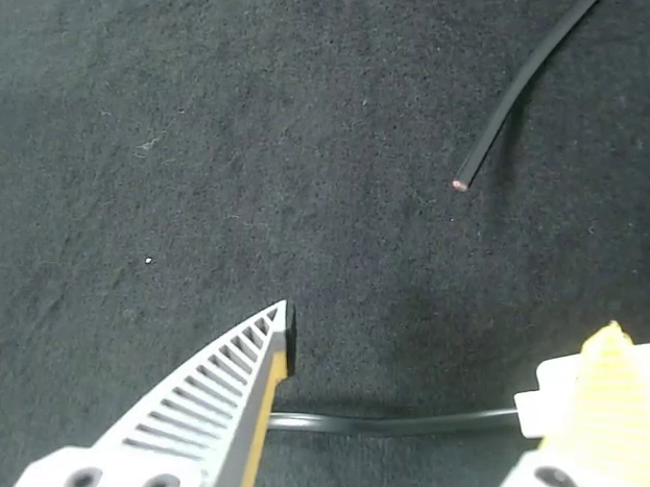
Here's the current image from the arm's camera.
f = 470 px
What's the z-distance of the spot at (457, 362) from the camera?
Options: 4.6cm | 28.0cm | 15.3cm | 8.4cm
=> 15.3cm
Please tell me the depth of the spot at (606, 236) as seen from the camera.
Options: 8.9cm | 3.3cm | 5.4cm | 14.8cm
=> 14.8cm
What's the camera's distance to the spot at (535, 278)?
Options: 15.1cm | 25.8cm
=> 15.1cm
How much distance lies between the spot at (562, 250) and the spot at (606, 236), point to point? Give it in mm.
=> 13mm.
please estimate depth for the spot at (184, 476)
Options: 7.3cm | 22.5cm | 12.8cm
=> 7.3cm
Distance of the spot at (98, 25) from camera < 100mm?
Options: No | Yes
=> No
